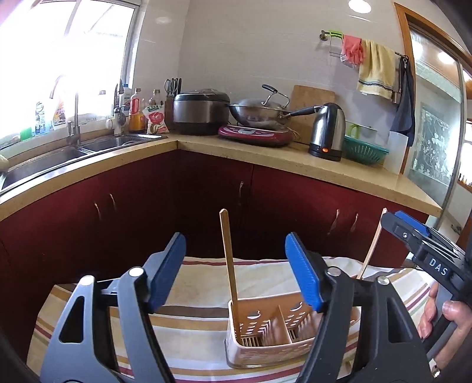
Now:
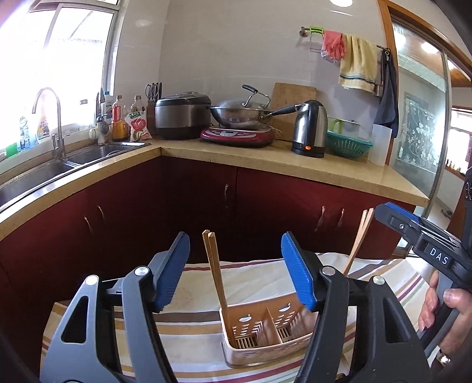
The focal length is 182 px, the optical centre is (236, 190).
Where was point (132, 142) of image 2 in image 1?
[149, 135]
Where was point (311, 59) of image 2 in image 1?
[330, 63]
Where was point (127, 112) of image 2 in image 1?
[146, 105]
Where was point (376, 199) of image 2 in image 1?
[390, 206]
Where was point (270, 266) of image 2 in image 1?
[280, 266]
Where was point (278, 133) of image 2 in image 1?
[295, 135]
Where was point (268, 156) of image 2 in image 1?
[285, 156]
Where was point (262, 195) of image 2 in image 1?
[277, 194]
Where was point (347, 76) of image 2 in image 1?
[365, 82]
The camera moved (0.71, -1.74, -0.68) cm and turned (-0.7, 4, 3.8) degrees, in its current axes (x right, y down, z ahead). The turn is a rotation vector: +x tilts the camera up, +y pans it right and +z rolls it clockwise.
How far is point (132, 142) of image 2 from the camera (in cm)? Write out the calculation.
Same point in image 1: (149, 135)
Lens distortion: too large to triangulate
Estimated depth: about 78.0 cm
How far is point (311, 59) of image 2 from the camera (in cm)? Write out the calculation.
Same point in image 1: (330, 63)
Lens distortion: too large to triangulate
Estimated depth: about 81.2 cm
